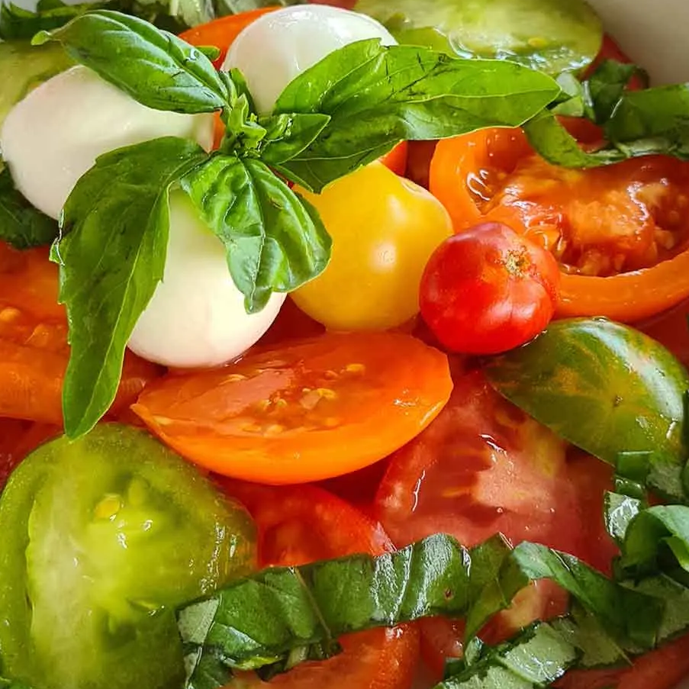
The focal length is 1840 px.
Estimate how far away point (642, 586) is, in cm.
28.4
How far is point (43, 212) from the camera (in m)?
0.324
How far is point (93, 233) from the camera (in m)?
0.287
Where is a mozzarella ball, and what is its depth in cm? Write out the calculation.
Location: (80, 133)
Edge pixels: (1, 152), (209, 117)
Size in the image = √((209 - 1)² + (152 - 117)²) = 211 px
Real size ≈ 3.6 cm
Depth = focal length · real size / size in the image = 1840 · 3.6 / 211 = 31.4 cm
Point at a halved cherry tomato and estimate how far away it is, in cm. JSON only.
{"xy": [602, 218], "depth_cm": 33.2}
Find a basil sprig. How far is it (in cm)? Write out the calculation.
Location: (241, 172)
Edge pixels: (64, 266), (516, 65)
Size in the image = √((516 - 64)² + (266 - 65)²) = 495 px
Real size ≈ 8.0 cm
Depth = focal length · real size / size in the image = 1840 · 8.0 / 495 = 29.7 cm
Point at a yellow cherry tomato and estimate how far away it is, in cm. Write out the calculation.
Location: (372, 250)
Edge pixels: (345, 330), (399, 178)
Size in the image = √((399 - 345)² + (330 - 178)²) = 161 px
Real size ≈ 2.7 cm
Depth = focal length · real size / size in the image = 1840 · 2.7 / 161 = 30.9 cm
